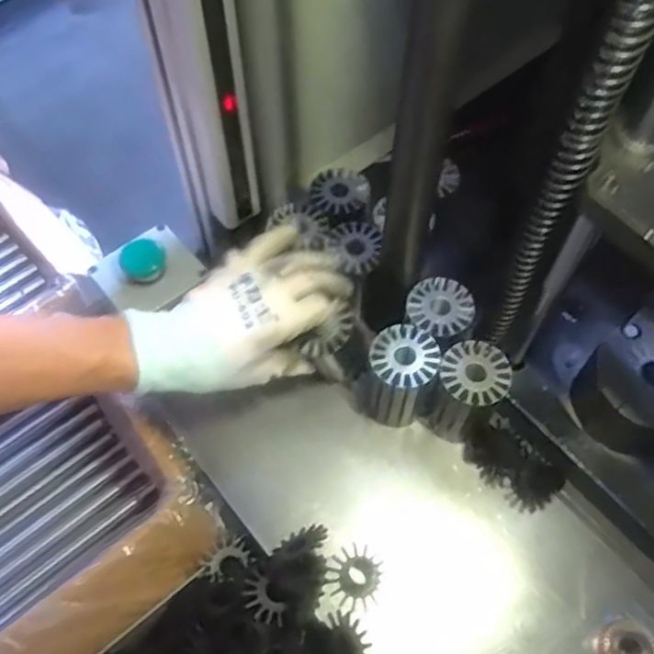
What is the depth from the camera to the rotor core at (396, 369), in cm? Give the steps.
Opposite edges: (418, 327), (376, 421)
Actual size across the view ~ 8.3 cm
Size in pixels = sqrt((418 - 376)**2 + (421 - 327)**2) = 103 px
Focal length ~ 680 px
Depth = focal length * actual size / size in pixels = 680 * 8.3 / 103 = 54.8 cm
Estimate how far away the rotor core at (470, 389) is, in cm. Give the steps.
Opposite edges: (424, 425), (500, 349)
Actual size across the view ~ 8.5 cm
Size in pixels = sqrt((500 - 424)**2 + (425 - 349)**2) = 107 px
Depth = focal length * actual size / size in pixels = 680 * 8.5 / 107 = 54.0 cm
